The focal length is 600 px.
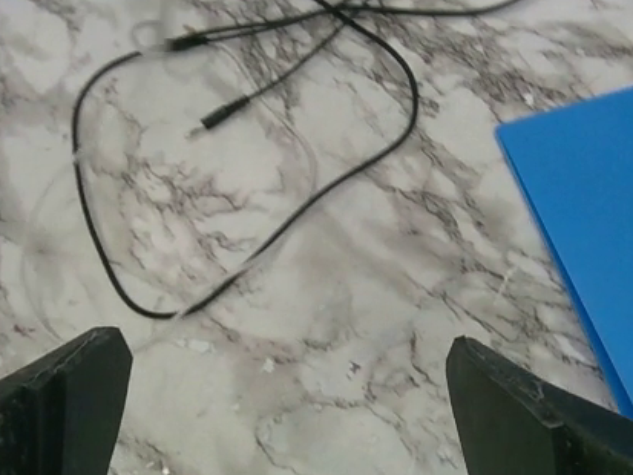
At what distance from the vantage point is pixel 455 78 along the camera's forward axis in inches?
15.21

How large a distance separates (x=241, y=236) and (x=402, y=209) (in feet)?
0.315

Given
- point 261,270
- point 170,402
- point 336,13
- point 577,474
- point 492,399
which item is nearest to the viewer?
point 577,474

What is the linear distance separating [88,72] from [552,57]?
0.316 metres

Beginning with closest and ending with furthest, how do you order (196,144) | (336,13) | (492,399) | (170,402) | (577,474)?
(577,474), (492,399), (170,402), (196,144), (336,13)

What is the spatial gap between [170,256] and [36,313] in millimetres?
89

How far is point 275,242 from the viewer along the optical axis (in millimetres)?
354

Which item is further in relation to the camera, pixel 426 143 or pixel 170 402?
pixel 426 143

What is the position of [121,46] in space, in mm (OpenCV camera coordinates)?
(-142, -138, 441)

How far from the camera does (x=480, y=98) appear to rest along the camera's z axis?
37.7cm

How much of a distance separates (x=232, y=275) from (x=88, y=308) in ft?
0.294

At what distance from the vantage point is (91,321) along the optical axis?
1.147 ft

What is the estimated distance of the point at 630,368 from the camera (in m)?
0.282

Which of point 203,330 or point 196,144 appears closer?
point 203,330

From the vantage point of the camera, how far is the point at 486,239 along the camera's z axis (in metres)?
0.337

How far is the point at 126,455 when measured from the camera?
312 millimetres

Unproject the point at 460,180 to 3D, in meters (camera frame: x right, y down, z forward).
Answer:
(0.084, -0.033, 0.355)

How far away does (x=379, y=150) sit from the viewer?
1.218 feet

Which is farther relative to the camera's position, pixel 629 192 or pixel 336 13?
pixel 336 13

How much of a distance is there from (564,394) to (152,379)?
26.9 cm

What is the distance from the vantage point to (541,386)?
0.105 meters

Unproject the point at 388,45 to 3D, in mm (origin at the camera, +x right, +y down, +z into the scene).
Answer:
(46, -123, 394)

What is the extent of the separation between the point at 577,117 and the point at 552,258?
0.298ft
